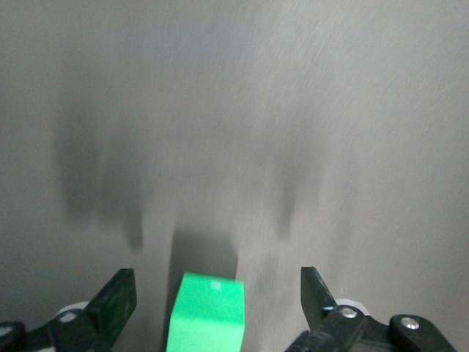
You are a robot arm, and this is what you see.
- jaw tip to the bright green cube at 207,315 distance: 23 millimetres
